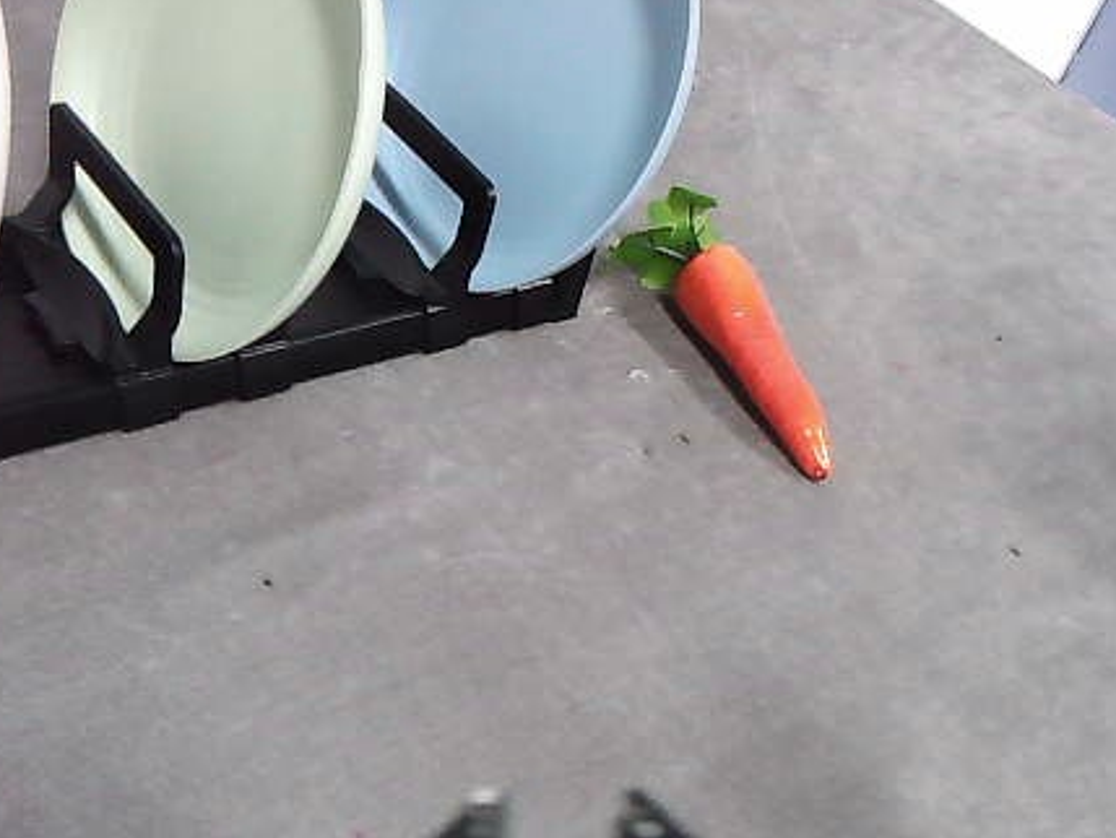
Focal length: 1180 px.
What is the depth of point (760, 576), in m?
0.504
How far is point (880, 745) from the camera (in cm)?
45.9
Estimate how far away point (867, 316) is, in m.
0.668
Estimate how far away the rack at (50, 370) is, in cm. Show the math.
Real size ≈ 12.0 cm
Opposite edges: (79, 117), (159, 422)
Size in pixels = √((159 - 79)² + (422 - 117)²) = 315 px
Depth = focal length · real size / size in pixels = 1180 · 12.0 / 315 = 45.0 cm
